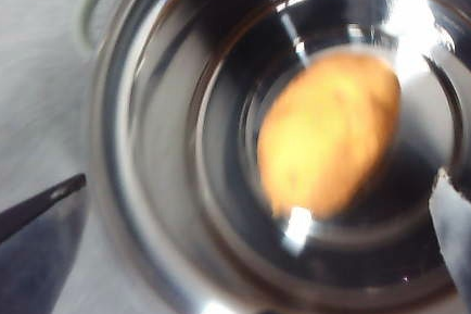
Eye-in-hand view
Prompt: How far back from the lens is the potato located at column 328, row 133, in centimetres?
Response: Approximately 23.4 centimetres.

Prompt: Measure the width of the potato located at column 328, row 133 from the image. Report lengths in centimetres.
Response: It measures about 6.1 centimetres.

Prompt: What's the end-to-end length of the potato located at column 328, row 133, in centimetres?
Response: Best guess, 9.7 centimetres.

